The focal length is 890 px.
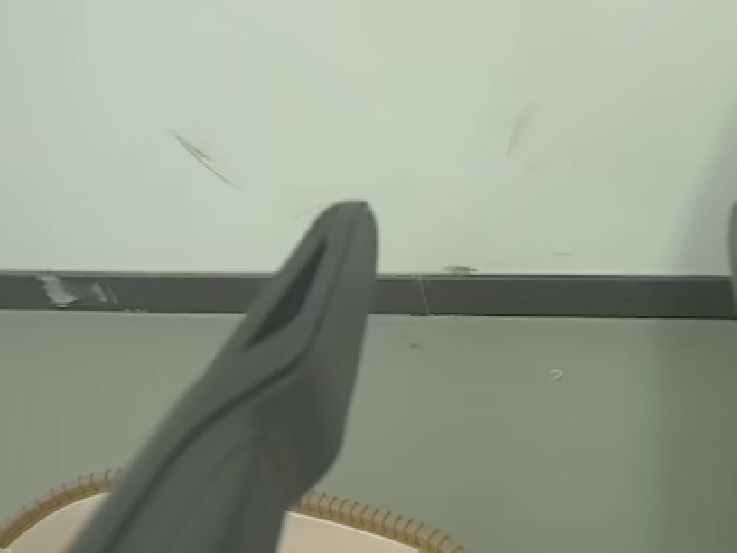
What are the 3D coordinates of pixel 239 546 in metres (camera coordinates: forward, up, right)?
(0.079, -0.022, -0.010)

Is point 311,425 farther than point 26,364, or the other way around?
point 26,364

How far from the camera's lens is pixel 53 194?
2.603 feet

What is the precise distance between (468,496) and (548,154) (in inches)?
9.57

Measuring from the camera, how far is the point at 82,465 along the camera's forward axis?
2.454 ft

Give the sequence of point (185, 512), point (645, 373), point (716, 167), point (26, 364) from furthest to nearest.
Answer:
point (26, 364), point (645, 373), point (716, 167), point (185, 512)

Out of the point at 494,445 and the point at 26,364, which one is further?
the point at 26,364

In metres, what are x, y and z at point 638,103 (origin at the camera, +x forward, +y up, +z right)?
(0.569, 0.112, 0.177)

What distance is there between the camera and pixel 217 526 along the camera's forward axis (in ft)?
0.249

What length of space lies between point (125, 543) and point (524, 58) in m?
0.536

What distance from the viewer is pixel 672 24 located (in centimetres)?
52.1

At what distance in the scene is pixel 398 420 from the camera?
701 millimetres

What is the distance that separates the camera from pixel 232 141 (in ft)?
2.290

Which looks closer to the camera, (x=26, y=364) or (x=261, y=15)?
(x=261, y=15)

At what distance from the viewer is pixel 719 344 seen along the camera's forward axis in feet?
2.199

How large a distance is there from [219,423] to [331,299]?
0.018m

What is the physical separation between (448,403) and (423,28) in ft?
0.942

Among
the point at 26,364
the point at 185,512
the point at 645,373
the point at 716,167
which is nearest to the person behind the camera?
the point at 185,512

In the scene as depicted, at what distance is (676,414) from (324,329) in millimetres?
601

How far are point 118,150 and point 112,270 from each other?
142 millimetres

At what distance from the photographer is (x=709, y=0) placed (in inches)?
19.79

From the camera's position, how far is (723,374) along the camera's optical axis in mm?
651

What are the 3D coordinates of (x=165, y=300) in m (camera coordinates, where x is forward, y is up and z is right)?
(0.847, -0.020, -0.176)
